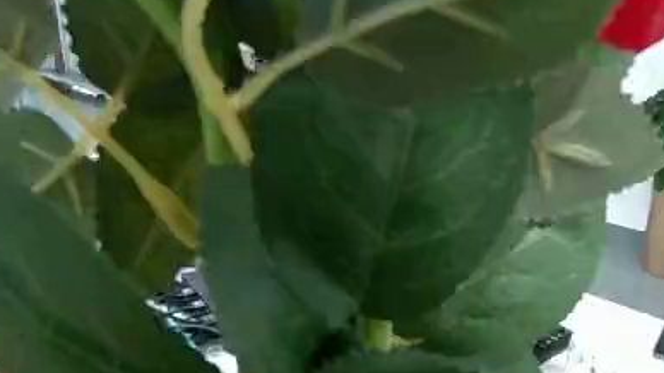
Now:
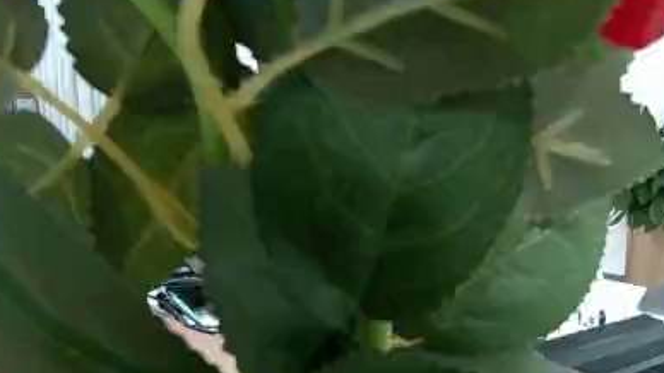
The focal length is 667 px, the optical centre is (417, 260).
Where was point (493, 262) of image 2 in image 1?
moved
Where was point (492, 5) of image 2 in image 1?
moved
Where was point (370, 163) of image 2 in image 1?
moved
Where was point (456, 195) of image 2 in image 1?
moved
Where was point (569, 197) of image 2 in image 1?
moved
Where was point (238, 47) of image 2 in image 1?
moved
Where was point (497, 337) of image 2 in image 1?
moved
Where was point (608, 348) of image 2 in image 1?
out of view
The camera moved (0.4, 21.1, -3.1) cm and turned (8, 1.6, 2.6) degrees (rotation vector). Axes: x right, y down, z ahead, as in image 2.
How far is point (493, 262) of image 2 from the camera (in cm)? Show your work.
Same point in image 1: it moved, so can't triangulate
Depth ≈ 8.7 cm
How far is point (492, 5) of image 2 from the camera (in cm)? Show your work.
Same point in image 1: it moved, so can't triangulate
Depth ≈ 6.2 cm
